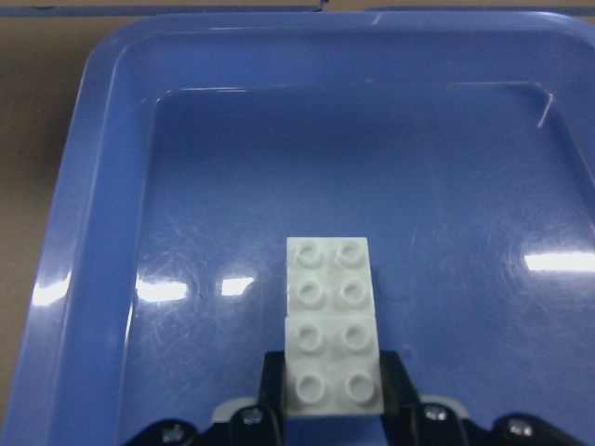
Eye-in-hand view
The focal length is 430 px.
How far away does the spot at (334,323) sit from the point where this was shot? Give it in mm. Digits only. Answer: 149
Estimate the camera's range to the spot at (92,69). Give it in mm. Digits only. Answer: 196
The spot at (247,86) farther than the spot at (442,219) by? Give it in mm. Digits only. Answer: 32
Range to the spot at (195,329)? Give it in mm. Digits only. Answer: 169
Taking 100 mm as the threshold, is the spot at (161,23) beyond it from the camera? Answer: Yes
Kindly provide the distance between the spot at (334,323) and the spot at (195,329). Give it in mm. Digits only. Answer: 57
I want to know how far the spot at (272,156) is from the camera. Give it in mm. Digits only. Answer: 211
